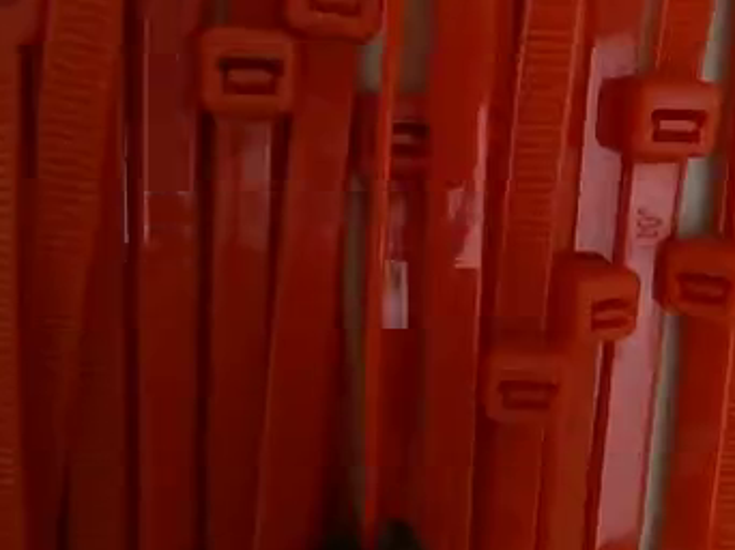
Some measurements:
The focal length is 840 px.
Operator: Please estimate how far the surface at (x=630, y=230) lies from the surface at (x=188, y=170). A rough figure will do.
Robot: 2 inches
Operator: depth from camera for the surface at (x=226, y=151)
A rough figure will do.
Robot: 3 inches
Operator: From the camera's point of view, is the surface at (x=630, y=230) more than 8 inches away?
Robot: Nope
Operator: Need depth of the surface at (x=252, y=89) from the camera. A rough figure will do.
Robot: 3 inches
Operator: Would you say the surface at (x=188, y=170) lies more than 5 inches from where the camera is?
Robot: Nope
Operator: quick q: the surface at (x=177, y=389) under 1.6 inches from the cam?
Robot: Nope
